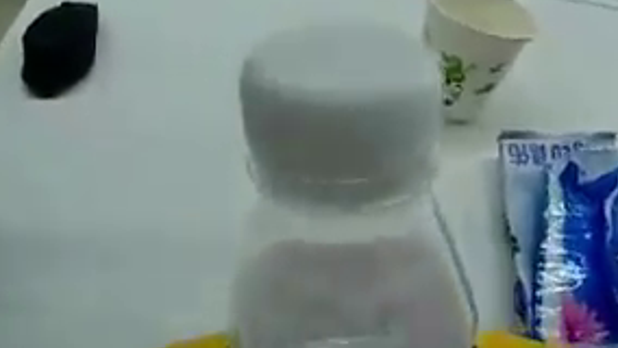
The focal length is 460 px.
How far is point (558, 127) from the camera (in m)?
0.34
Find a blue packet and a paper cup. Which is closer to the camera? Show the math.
Blue packet: at (586, 257), depth ≈ 22.8 cm
Paper cup: at (479, 44), depth ≈ 26.6 cm
Compare the depths: 22.8 < 26.6
Closer to the camera: blue packet
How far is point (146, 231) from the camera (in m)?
0.23
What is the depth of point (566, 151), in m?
0.28
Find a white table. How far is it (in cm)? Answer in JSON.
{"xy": [144, 183], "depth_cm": 24.8}
